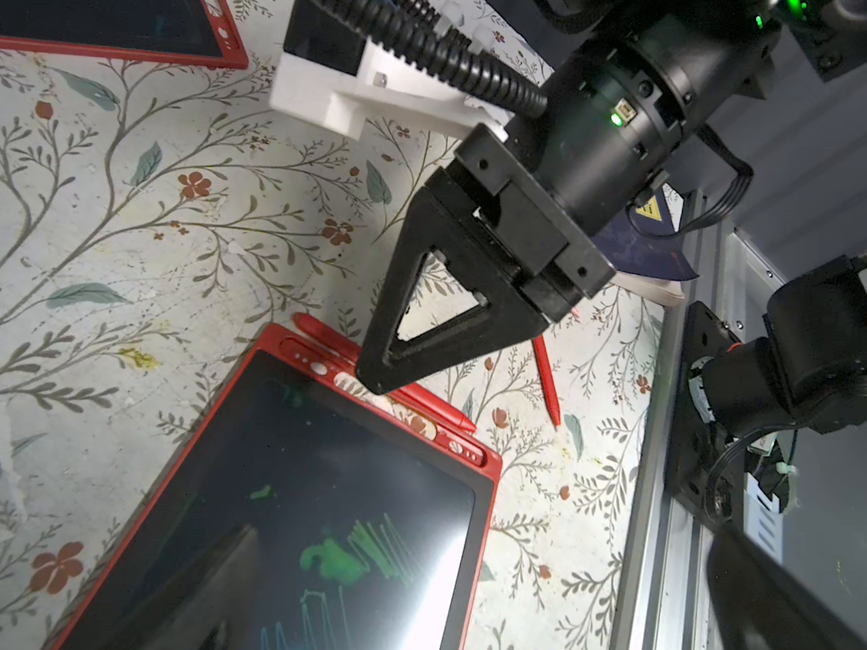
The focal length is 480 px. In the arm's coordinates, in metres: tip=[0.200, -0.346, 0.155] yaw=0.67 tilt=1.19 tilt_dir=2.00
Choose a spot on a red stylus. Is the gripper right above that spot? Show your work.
Red stylus: at (426, 398)
Where the gripper would land: (302, 607)
Offset right in the image ≈ 0.046 m
Offset up in the image ≈ 0.092 m
Image right, in the arm's axes = (cos(yaw), sin(yaw)) = (cos(0.67), sin(0.67)) = (0.784, 0.621)
Image up, in the arm's axes = (-sin(yaw), cos(yaw)) = (-0.621, 0.784)
Move = offset right * image right + offset up * image up = 0.046 * (0.784, 0.621) + 0.092 * (-0.621, 0.784) = (-0.021, 0.101) m
Target = tip + move = (0.200, -0.346) + (-0.021, 0.101) = (0.179, -0.245) m
Length of the move = sqrt((-0.021)^2 + 0.101^2) = 0.103 m
Lined up (within 0.02 m)? 0.103 >= 0.02, so no
